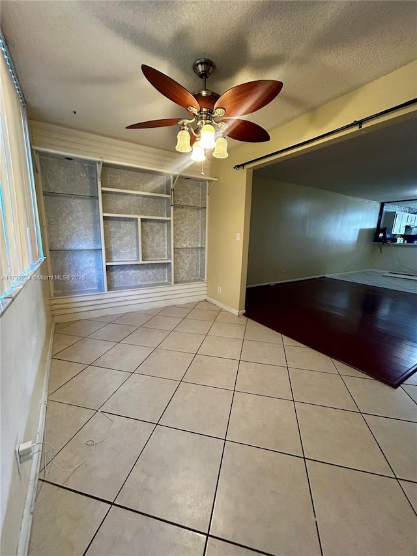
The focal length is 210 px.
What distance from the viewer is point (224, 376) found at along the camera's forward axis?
1.80 metres

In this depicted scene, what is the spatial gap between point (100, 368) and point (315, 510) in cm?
171

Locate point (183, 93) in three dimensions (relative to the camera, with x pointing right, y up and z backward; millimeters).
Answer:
(-149, 1094, -1272)

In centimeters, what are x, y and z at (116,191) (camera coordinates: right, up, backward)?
(-124, 116, -288)

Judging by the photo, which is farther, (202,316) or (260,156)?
(202,316)

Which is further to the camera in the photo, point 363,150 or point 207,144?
point 363,150

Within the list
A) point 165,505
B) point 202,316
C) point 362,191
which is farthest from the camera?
point 362,191

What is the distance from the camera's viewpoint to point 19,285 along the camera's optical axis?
1.11 m

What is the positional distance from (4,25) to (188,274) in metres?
2.97

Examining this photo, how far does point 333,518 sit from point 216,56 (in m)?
2.55

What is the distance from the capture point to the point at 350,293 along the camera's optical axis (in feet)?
14.9

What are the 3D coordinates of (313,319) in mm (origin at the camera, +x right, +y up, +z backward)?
(1510, -589, -3078)

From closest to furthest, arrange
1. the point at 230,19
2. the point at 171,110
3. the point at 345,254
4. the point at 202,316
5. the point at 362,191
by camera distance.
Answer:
the point at 230,19
the point at 171,110
the point at 202,316
the point at 362,191
the point at 345,254

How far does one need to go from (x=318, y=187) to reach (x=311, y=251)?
5.23 feet

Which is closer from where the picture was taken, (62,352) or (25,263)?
(25,263)

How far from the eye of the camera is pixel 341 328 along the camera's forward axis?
2.76 metres

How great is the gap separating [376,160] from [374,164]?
25 cm

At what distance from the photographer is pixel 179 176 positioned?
3.14 meters

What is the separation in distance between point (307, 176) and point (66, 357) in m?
4.89

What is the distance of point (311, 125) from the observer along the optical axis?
203 cm

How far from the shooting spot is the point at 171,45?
1.33 meters

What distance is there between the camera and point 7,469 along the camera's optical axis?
0.74 meters

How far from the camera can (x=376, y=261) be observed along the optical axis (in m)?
7.53
